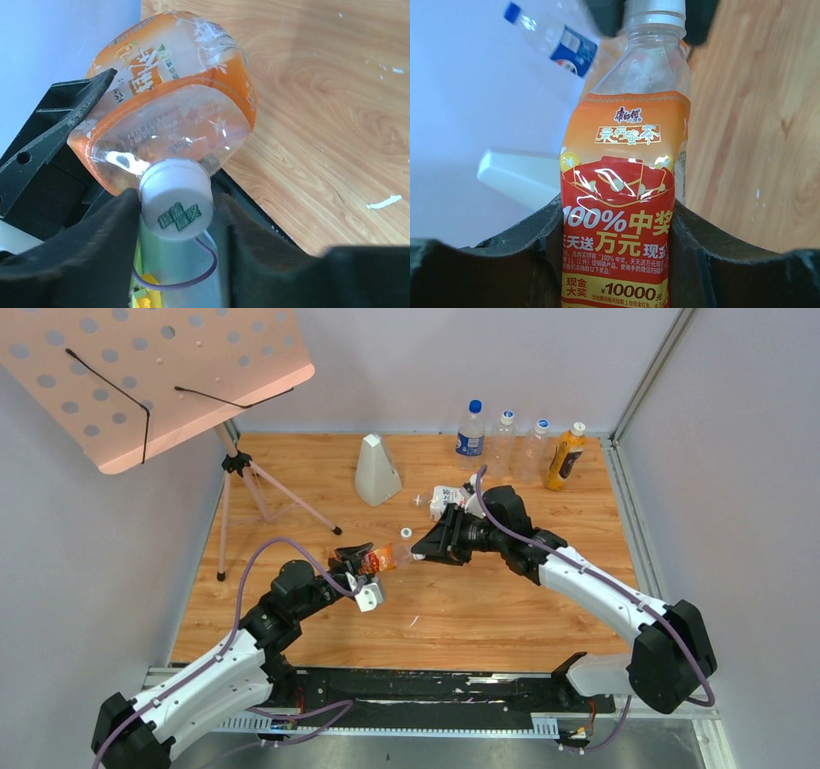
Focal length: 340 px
<question>Camera-to-white bottle cap at pixel (176, 200) range, in mm? Answer in a sentence.</question>
<answer>The camera sees the white bottle cap at pixel (176, 200) at a depth of 132 mm.</answer>
